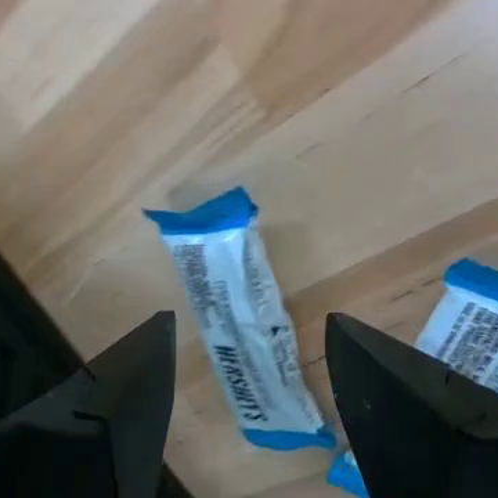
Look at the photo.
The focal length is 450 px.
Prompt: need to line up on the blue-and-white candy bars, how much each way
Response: Left: 0.1 cm and down: 1.6 cm.

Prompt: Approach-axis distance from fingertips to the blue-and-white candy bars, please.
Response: Approx. 2.1 cm.

